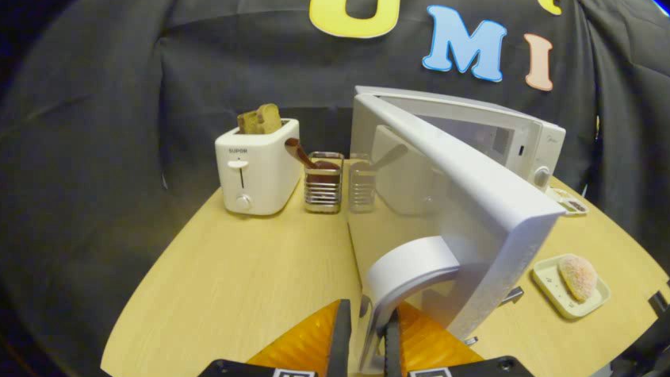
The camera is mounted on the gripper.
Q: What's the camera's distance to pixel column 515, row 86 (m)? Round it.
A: approximately 0.80m
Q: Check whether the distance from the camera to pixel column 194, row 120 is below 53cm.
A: no
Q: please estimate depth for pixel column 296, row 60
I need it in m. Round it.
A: approximately 0.74m
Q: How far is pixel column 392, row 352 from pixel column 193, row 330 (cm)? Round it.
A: approximately 30cm
